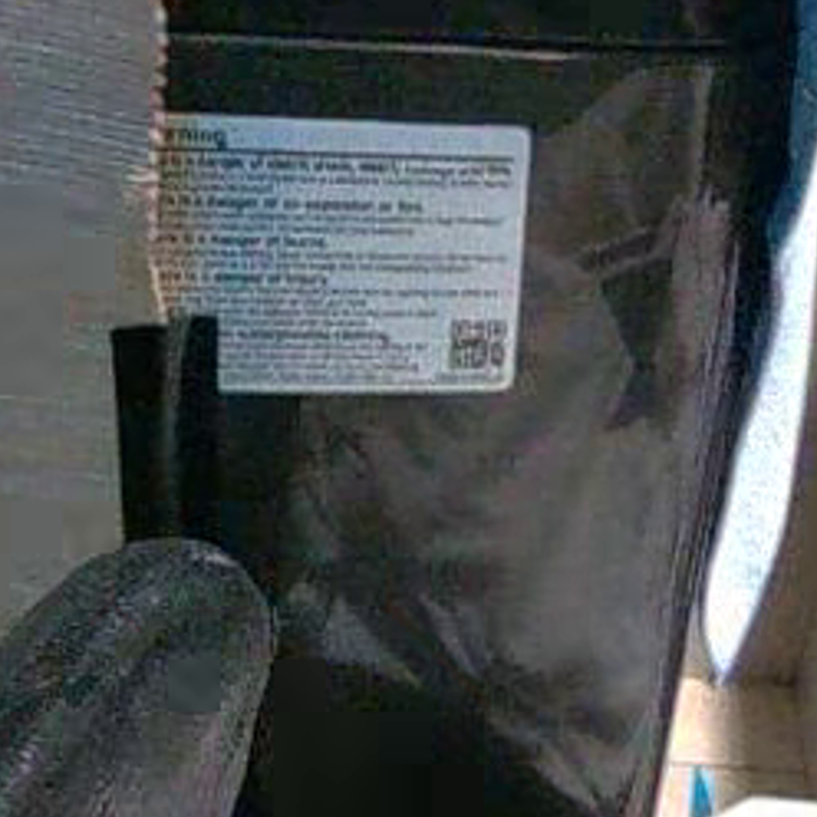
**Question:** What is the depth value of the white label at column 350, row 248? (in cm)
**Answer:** 22.2 cm

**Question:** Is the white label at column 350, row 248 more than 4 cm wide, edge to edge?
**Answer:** yes

